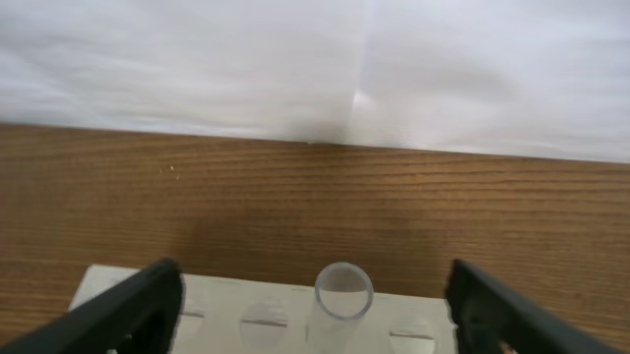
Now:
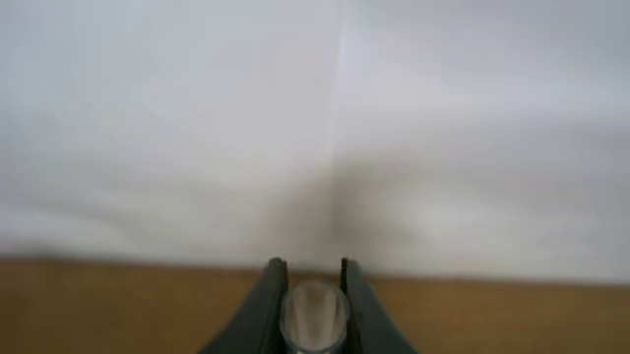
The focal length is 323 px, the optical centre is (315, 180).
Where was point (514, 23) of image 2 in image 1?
out of view
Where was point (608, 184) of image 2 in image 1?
out of view
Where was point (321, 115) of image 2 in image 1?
out of view
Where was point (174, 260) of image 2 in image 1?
[133, 126]
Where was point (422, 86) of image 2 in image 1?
out of view
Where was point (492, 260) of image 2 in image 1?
[581, 130]
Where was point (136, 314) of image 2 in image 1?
[80, 192]
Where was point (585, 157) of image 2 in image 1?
out of view
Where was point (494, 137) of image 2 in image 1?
out of view
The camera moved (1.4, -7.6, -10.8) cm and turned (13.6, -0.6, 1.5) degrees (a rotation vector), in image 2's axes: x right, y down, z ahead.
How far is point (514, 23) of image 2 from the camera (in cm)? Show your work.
In image 1: out of view, so can't triangulate
Estimated depth ≈ 19.2 cm
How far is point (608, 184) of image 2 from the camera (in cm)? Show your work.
In image 1: out of view, so can't triangulate
Estimated depth ≈ 27.7 cm
